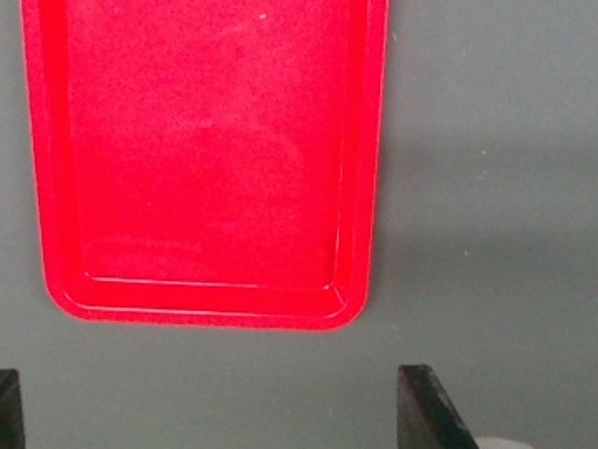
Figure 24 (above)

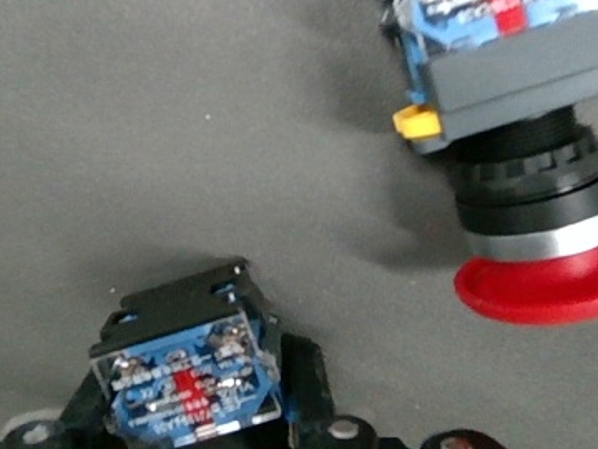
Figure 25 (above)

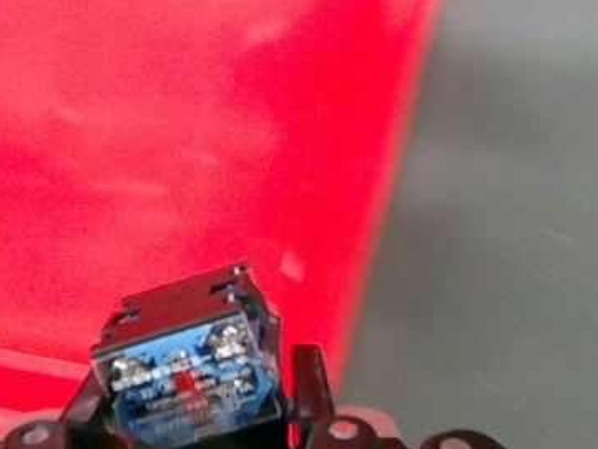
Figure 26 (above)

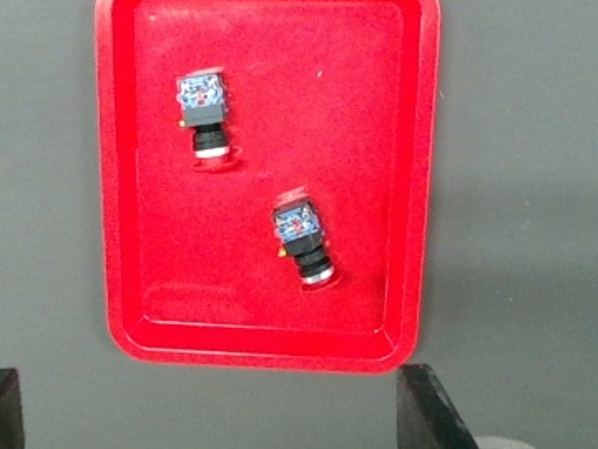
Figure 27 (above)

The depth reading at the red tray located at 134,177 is 54 cm.
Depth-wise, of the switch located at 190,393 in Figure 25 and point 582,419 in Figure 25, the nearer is the switch located at 190,393 in Figure 25.
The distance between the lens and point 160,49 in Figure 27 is 51 cm.
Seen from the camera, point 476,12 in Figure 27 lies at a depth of 50 cm.
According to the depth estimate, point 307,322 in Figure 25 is 16 cm from the camera.
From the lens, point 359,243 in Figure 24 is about 52 cm away.
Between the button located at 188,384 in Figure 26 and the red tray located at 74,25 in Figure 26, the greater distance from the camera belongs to the red tray.
